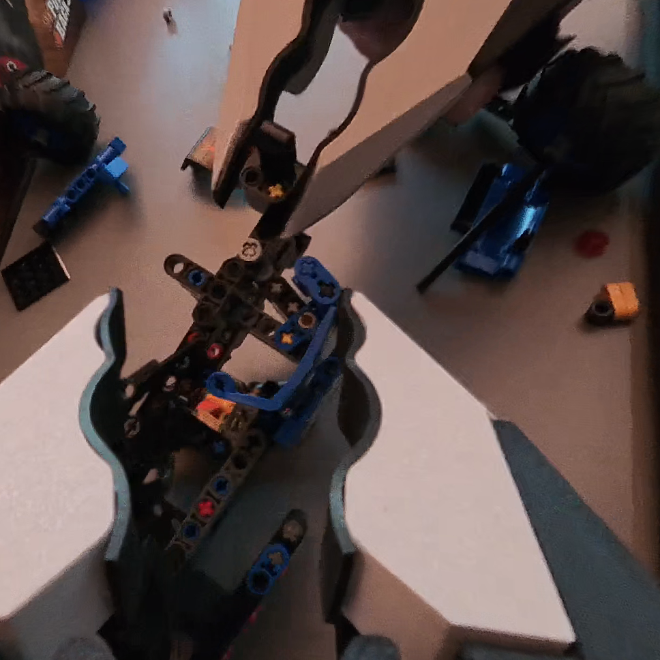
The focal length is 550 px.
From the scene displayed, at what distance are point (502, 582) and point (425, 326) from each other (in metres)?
0.176

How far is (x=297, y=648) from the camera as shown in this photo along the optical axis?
0.186 meters

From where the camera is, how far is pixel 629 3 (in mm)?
321

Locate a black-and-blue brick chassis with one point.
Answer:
[236,380]

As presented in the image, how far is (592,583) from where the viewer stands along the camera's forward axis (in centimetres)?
7.2

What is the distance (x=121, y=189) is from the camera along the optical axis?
11.64 inches

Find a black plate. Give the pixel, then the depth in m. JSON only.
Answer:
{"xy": [34, 275], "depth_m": 0.275}

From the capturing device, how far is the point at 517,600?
0.224ft

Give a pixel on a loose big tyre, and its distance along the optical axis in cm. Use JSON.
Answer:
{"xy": [590, 118], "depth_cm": 22.3}

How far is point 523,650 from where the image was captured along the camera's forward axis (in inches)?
2.51

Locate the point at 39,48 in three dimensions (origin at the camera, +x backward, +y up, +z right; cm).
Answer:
(-32.7, 17.9, -18.8)

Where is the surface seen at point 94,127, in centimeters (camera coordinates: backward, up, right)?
(-29.9, 11.5, -13.8)

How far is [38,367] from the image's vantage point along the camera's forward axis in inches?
3.73

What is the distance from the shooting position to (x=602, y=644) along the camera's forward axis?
0.065 metres
